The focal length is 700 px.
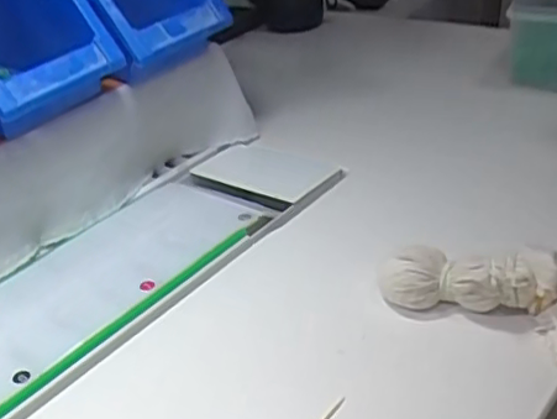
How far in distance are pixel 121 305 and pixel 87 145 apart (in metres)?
0.155

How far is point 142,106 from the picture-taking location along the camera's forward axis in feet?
2.095

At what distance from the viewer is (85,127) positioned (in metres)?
0.583

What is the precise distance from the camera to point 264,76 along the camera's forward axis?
3.070 feet

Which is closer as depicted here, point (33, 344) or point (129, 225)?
point (33, 344)

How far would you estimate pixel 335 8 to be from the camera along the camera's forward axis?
119.4 cm

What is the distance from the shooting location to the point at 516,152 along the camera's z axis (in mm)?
943

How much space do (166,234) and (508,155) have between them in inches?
22.94

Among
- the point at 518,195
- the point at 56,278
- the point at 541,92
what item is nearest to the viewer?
the point at 56,278

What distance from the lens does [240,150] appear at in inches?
29.70

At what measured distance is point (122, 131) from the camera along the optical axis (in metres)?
0.629

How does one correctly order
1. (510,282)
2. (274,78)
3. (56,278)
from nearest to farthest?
(510,282) → (56,278) → (274,78)

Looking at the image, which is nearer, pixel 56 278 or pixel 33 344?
pixel 33 344

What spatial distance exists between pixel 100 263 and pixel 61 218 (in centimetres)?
7.0

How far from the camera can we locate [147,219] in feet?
1.968

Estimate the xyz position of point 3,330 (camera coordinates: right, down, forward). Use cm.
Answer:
(-19.2, 8.4, 47.5)

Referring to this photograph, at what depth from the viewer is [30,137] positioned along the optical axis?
54.4cm

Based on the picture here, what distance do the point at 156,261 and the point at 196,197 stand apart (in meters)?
0.108

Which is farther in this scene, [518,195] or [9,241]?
[518,195]

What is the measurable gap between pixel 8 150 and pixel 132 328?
17.6 cm

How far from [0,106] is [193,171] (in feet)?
0.758

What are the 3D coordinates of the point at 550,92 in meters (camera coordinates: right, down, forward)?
(0.300, -0.129, 0.805)

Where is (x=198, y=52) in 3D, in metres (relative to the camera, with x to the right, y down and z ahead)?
(-0.074, -0.142, 0.649)
